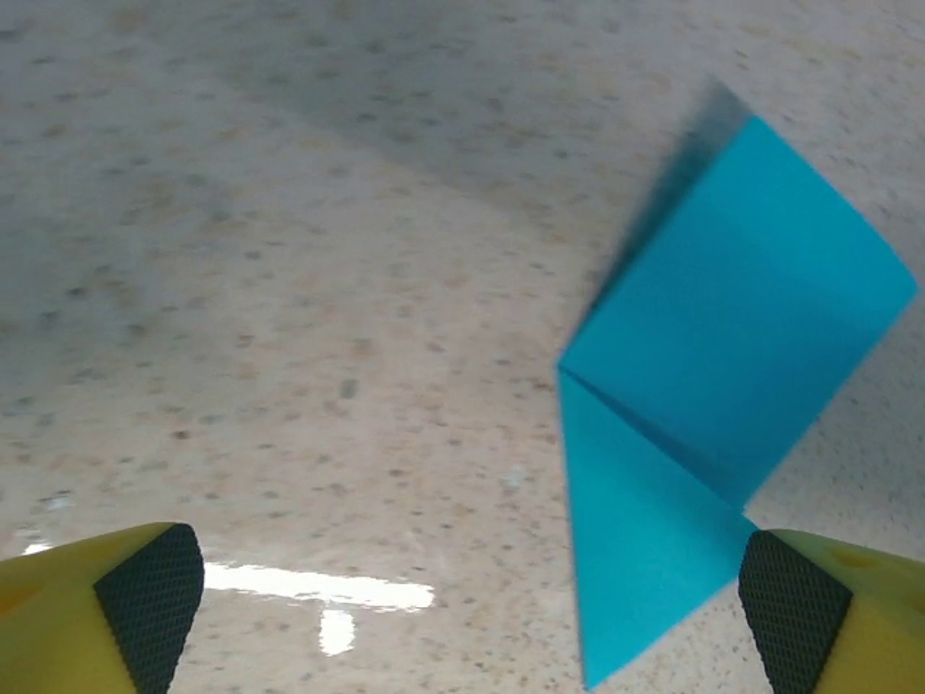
**How far does the camera sit from the paper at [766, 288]? (Unit: m)**
0.188

**To center the paper on the gripper's axis, what sideways and vertical motion is required? (Unit: m) Count left and down as positive.**
[-0.099, -0.005]

